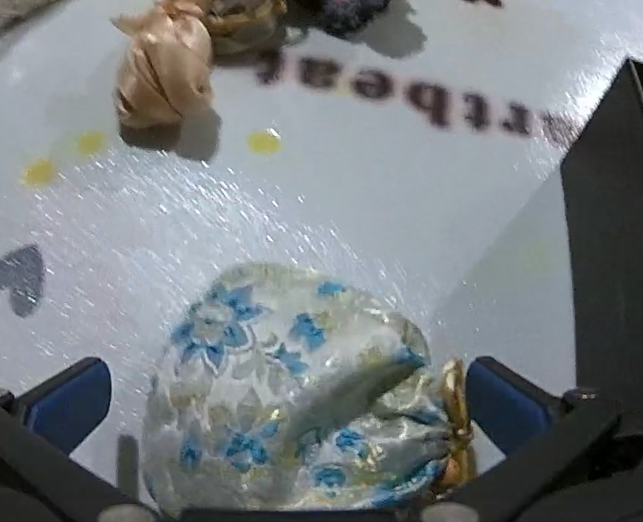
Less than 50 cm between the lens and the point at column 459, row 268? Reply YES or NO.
YES
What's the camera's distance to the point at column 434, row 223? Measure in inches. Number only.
9
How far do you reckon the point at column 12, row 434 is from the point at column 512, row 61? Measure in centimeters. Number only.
28
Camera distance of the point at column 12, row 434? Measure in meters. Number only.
0.07
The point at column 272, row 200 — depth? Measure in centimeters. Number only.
22
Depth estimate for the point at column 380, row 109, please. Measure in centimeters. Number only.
24
